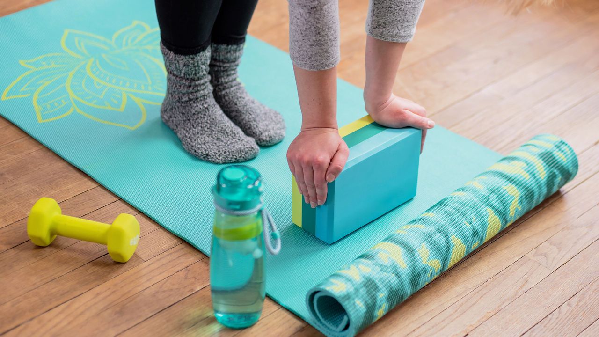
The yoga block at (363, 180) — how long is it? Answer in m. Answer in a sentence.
The overall length of the yoga block at (363, 180) works out to 0.22 m.
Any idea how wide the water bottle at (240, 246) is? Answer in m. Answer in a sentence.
The real width of the water bottle at (240, 246) is roughly 0.08 m.
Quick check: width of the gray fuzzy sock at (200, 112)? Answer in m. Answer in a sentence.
To grasp the gray fuzzy sock at (200, 112), the gripper must open about 0.09 m.
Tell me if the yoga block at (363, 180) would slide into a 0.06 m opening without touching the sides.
no
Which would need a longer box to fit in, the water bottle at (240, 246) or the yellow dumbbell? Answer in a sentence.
When the water bottle at (240, 246) is compared to the yellow dumbbell, the one with the greater longest dimension is the water bottle.
